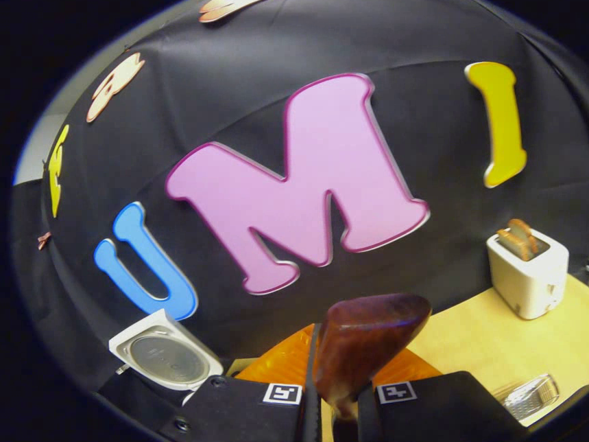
Input: The spot at x=299, y=386 from the spot at x=186, y=211, distance in millimeters?
Output: 349
Input: Estimate how far from the lens the spot at x=415, y=90 is. Report lengths in millimeters.
Output: 246
Input: Checking: how far is the spot at x=432, y=134 from the spot at x=415, y=90 in millimeters?
Output: 88
